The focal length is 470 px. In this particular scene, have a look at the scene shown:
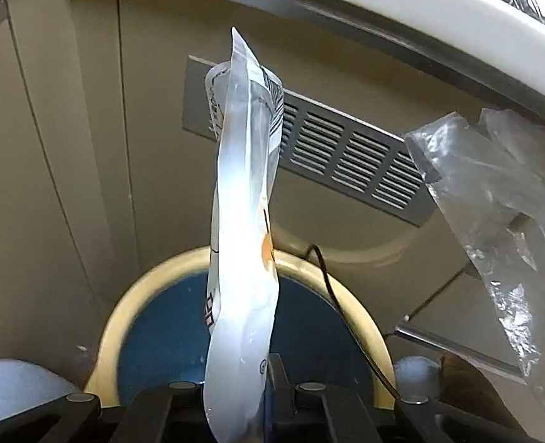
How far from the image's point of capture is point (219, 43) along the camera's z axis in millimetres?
321

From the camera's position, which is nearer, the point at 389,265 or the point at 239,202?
the point at 239,202

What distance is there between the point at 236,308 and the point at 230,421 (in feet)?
0.081

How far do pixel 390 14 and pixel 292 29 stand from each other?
0.237ft

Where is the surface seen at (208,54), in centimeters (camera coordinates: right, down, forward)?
(-4.7, -12.6, 33.3)

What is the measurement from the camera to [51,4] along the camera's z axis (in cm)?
29.1

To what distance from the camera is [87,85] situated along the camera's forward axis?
1.281 feet

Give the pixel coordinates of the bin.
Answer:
(159, 333)

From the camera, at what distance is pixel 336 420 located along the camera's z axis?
84 millimetres

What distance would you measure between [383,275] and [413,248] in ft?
0.184

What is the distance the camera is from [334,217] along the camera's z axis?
0.433 metres

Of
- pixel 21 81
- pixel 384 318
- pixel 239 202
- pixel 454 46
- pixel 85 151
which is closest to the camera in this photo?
pixel 239 202

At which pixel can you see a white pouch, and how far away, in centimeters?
(244, 235), 10.1 centimeters

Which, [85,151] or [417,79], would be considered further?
[85,151]

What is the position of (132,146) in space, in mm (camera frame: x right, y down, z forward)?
(-138, -75, 446)

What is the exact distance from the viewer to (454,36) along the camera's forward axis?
243 mm

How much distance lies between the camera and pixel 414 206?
385 millimetres

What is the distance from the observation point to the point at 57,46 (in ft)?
1.069

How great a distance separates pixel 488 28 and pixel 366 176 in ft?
0.572
